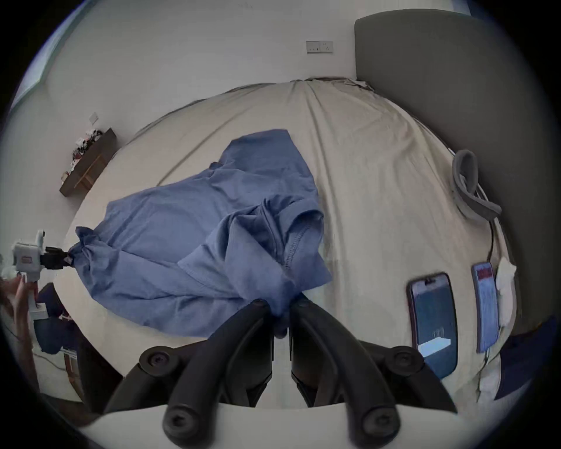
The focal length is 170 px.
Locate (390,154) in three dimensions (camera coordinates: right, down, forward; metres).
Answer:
(0.251, -0.160, 0.305)

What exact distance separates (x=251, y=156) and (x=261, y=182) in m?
0.099

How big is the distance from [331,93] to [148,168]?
32.84 inches

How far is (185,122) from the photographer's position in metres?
0.665

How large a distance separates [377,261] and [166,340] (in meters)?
0.320

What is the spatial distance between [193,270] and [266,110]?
599 mm

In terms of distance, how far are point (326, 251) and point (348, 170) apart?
0.570 feet

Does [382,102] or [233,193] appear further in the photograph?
[382,102]

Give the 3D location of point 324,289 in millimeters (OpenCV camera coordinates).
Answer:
(54, 79, 189)

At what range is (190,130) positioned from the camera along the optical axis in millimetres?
565

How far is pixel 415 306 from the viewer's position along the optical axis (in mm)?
147

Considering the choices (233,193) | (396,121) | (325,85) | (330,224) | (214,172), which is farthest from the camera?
(325,85)

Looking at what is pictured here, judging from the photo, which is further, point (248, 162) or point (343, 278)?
point (248, 162)

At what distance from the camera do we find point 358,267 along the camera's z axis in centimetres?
19.5

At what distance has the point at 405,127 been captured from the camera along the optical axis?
1.243ft

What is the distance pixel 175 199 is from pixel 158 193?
75 mm

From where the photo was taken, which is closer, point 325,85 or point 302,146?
point 302,146

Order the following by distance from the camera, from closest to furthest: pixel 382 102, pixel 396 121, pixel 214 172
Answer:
pixel 214 172 → pixel 396 121 → pixel 382 102

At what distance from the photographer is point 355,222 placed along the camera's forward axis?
9.08 inches

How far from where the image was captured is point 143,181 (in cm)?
41.7

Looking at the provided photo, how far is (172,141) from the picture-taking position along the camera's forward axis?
1.777 feet

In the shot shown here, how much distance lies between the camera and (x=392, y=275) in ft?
0.591

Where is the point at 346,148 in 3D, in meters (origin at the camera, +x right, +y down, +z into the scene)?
(0.151, -0.175, 0.334)
